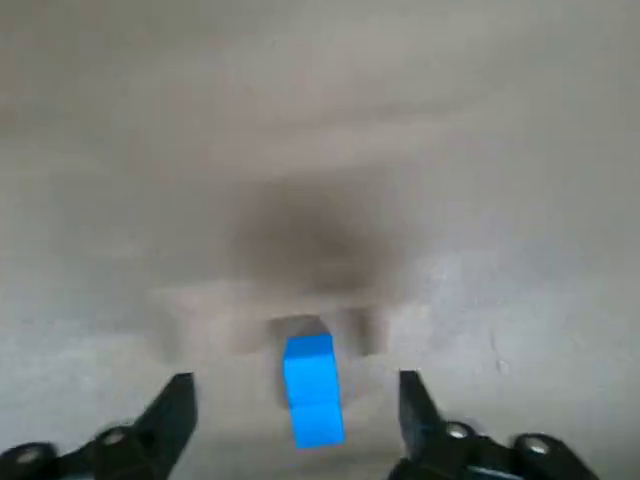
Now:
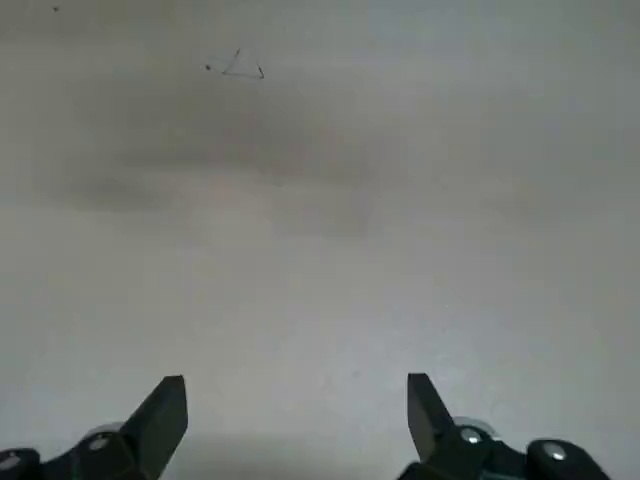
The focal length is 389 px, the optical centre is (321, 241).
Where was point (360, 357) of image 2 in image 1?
[291, 31]
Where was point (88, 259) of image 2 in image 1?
out of view
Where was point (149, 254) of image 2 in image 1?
out of view
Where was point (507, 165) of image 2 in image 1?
out of view
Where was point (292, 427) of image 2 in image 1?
[206, 171]
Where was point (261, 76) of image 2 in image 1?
out of view
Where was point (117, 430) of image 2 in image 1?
on the gripper
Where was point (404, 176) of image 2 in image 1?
out of view
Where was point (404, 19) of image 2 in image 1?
out of view
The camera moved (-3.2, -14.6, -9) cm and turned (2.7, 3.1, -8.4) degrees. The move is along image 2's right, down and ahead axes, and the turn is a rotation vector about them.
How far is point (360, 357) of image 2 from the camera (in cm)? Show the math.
In image 1: (291, 31)
Lens distortion: small
Without the rotation = (291, 31) rotated by (-2.7, -3.1, 8.4) degrees = (300, 50)
Parallax in y = 50 - 357 = -307 px
Pixels from centre = 50 - 241 = -191 px
Depth = (focal length * move down - pixels from centre * move ahead) / parallax = (389 * (-14.6) - (-191) * (-9)) / (-307) = (-5679.4 - 1719) / (-307) = -7398.4 / (-307) = 24.1 cm
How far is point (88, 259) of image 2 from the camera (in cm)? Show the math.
In image 1: out of view, so can't triangulate
Estimated depth ~ 22.2 cm
